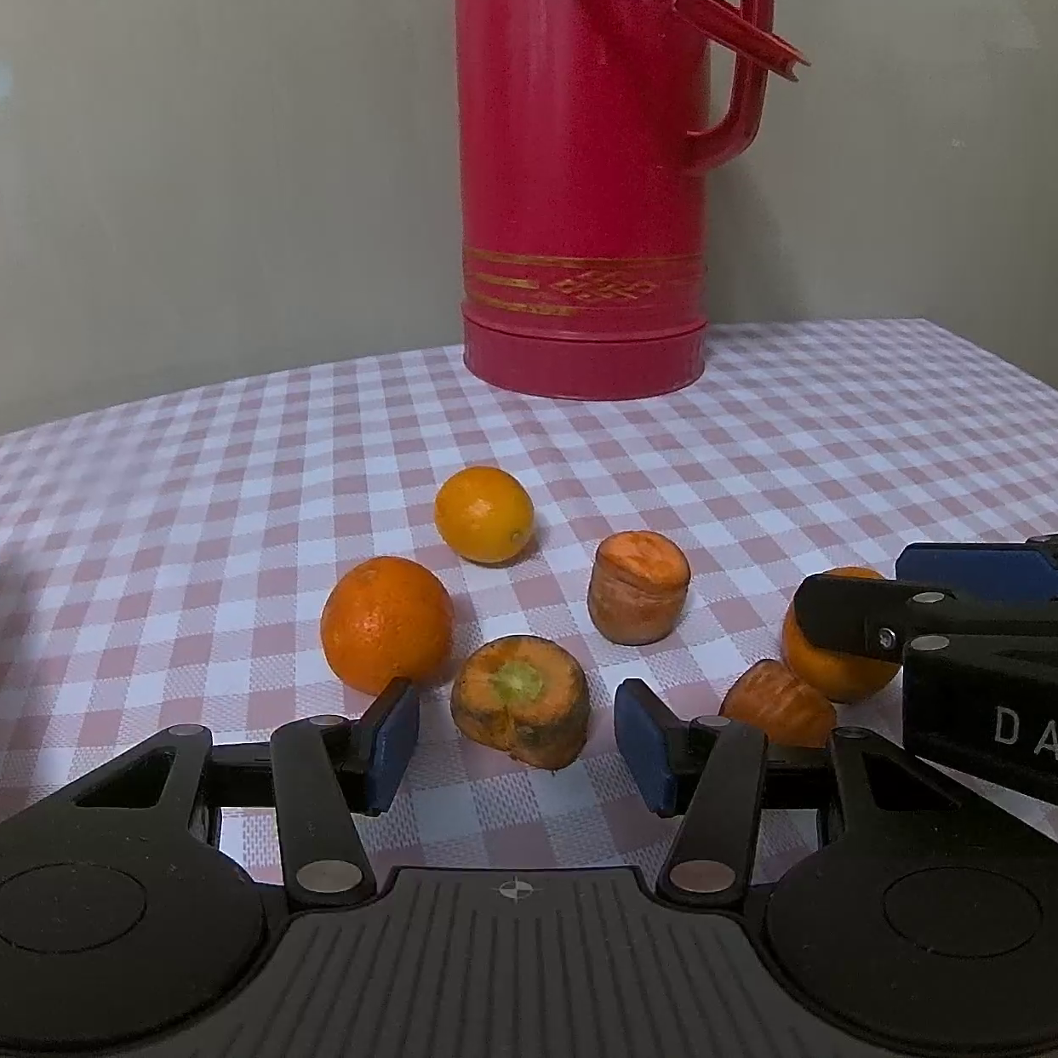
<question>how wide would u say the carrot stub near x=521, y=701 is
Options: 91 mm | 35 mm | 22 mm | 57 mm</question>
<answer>35 mm</answer>
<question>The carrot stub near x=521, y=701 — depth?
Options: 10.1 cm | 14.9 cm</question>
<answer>14.9 cm</answer>
